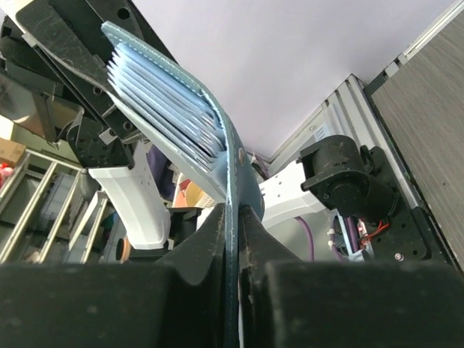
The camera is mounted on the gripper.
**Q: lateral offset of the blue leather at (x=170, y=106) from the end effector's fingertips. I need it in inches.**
0.9 to the left

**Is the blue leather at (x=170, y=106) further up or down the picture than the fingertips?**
up

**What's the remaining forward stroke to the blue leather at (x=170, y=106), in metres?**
0.016

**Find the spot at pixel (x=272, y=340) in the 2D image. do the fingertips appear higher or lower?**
higher

